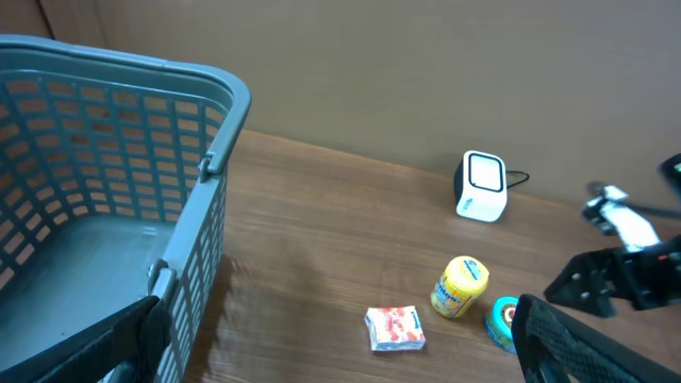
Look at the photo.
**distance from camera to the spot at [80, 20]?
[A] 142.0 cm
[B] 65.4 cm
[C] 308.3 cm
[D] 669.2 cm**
[B] 65.4 cm

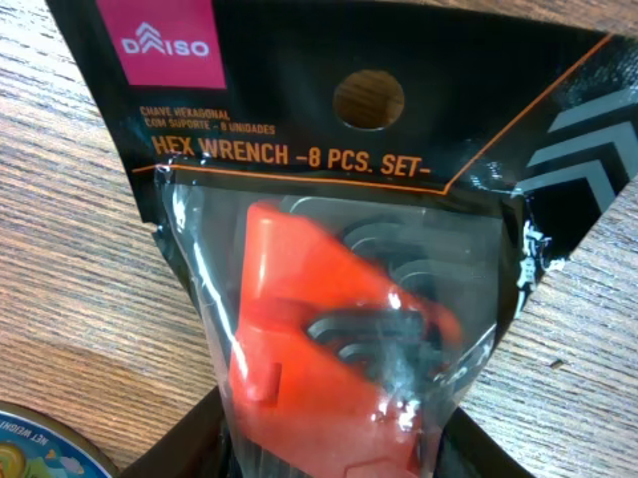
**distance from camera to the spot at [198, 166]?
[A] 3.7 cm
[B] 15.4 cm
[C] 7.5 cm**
[C] 7.5 cm

